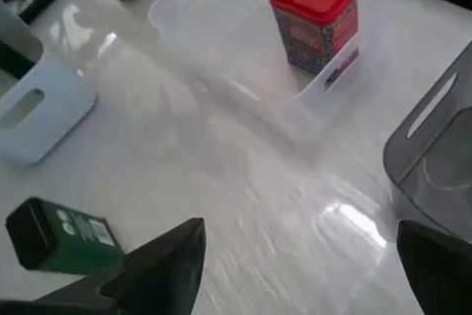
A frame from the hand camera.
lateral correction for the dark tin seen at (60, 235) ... left
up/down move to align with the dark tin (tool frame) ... down 74 mm
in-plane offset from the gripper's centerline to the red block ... right 23 mm, then up 75 mm
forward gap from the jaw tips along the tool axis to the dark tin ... 120 mm
